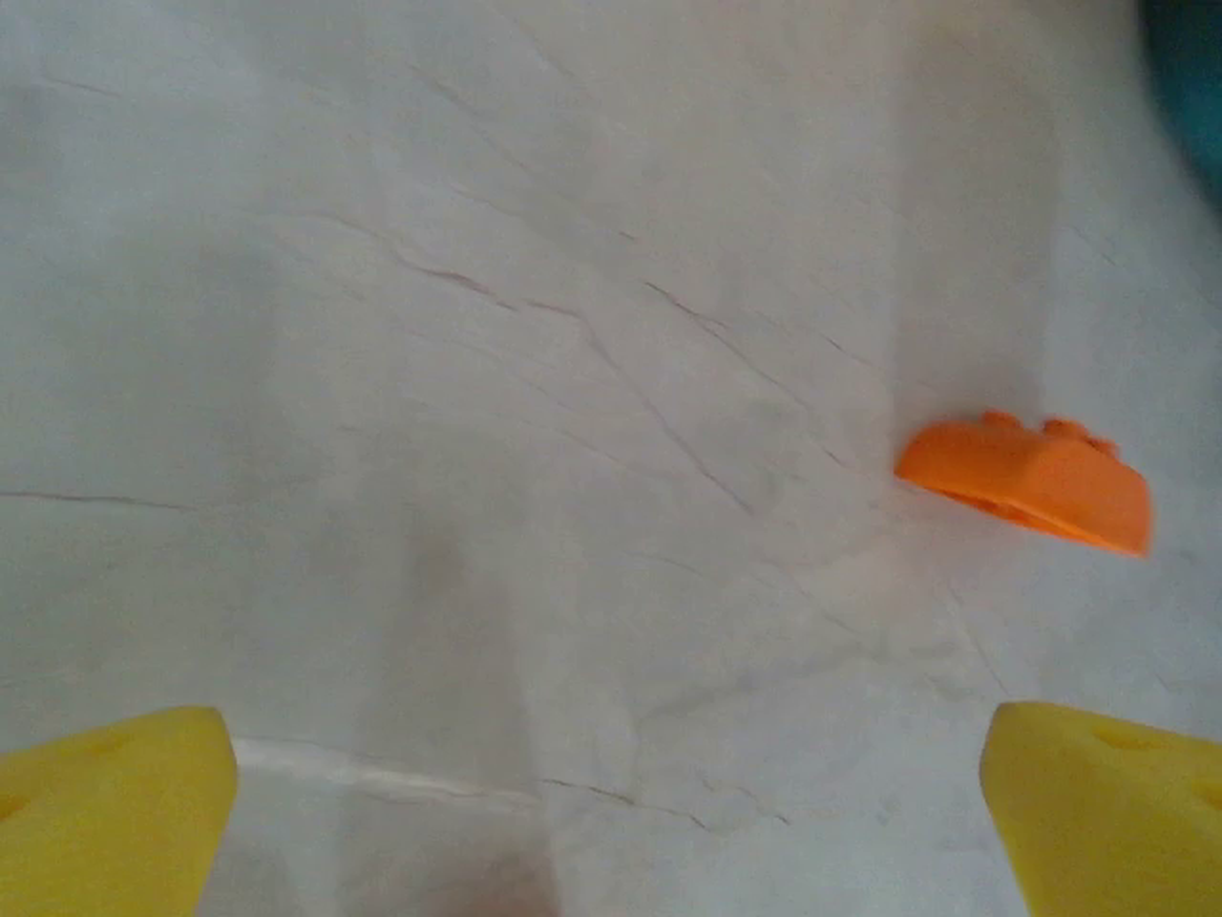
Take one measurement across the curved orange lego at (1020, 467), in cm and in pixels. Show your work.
True size ≈ 6.2 cm
Opposite edges: (909, 438), (1153, 503)
Size in the image = √((1153 - 909)² + (503 - 438)²) = 253 px
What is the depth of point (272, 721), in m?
0.12
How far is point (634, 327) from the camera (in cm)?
14.2
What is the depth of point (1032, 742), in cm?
8.3
